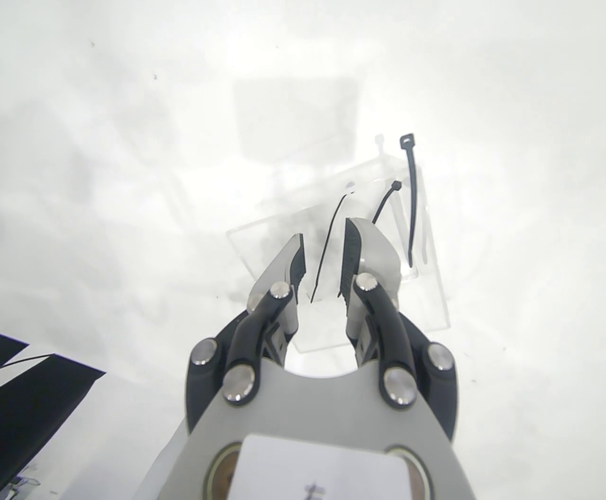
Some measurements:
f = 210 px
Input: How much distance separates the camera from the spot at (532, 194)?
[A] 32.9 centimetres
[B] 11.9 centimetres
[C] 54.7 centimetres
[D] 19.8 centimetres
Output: [B] 11.9 centimetres
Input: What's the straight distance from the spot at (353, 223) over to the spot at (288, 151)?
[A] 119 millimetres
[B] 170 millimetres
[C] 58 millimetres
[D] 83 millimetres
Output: [C] 58 millimetres
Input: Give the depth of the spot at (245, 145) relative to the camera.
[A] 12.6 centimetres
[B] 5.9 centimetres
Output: [A] 12.6 centimetres
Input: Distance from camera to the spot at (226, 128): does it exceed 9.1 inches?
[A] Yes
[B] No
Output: [B] No
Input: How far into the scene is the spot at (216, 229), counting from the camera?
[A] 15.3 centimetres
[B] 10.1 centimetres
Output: [A] 15.3 centimetres
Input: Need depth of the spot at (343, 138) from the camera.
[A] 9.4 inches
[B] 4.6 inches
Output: [B] 4.6 inches
